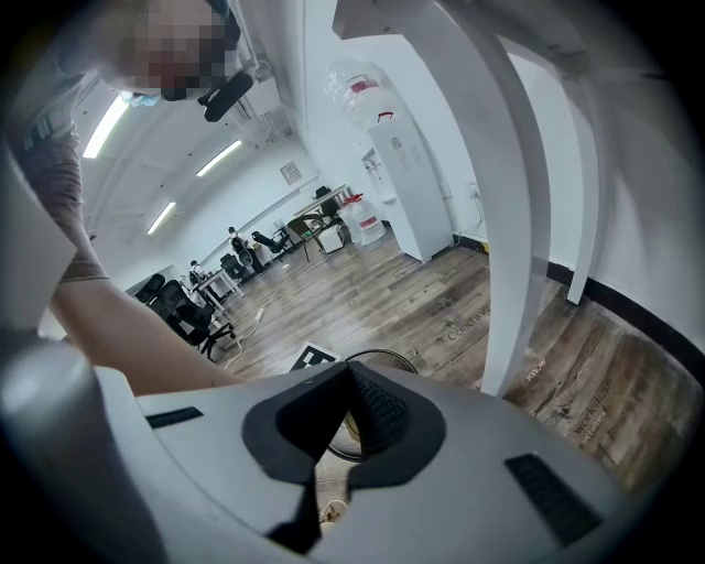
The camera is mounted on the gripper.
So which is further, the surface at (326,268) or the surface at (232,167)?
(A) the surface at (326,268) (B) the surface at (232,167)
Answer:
B
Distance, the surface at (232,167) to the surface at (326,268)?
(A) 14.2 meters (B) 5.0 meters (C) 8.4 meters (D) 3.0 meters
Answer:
B
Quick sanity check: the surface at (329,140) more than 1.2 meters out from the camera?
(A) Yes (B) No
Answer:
A
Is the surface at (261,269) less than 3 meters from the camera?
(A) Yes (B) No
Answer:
B
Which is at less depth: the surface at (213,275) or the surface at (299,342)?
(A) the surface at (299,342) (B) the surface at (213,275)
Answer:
A
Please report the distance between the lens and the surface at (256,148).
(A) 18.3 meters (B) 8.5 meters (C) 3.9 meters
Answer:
C
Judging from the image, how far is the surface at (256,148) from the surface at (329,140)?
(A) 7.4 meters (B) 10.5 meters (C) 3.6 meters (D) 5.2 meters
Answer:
C
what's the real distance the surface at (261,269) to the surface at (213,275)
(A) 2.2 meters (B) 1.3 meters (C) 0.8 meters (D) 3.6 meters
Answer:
A
